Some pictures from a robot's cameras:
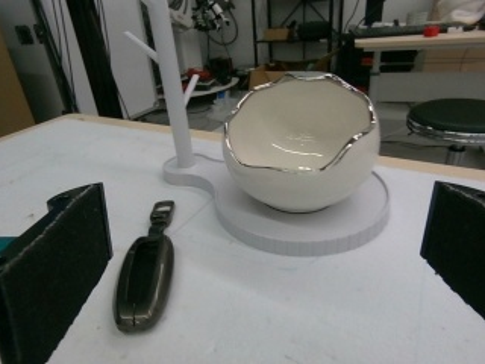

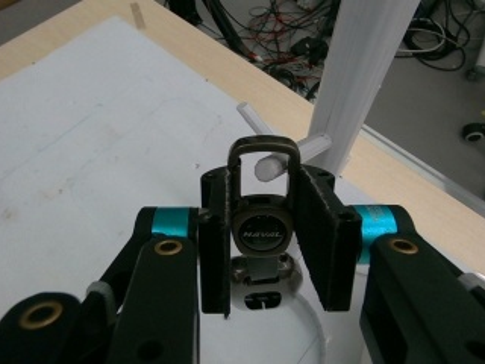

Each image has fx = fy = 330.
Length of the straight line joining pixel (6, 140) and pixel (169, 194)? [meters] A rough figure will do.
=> 0.21 m
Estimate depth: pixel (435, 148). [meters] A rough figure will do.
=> 1.15 m
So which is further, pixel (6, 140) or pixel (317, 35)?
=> pixel (317, 35)
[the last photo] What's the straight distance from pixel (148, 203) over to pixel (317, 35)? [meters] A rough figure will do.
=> 1.29 m
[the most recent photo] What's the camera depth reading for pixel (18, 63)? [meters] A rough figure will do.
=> 0.44 m
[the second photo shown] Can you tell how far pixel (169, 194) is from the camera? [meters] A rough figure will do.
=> 0.33 m
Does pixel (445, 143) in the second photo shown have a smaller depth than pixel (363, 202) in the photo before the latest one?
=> no
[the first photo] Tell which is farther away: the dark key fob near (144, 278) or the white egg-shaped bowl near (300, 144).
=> the white egg-shaped bowl
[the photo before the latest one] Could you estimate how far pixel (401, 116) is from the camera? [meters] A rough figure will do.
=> 2.32 m
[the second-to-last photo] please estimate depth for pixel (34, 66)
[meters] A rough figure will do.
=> 1.96 m
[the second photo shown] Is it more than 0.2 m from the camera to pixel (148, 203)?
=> yes
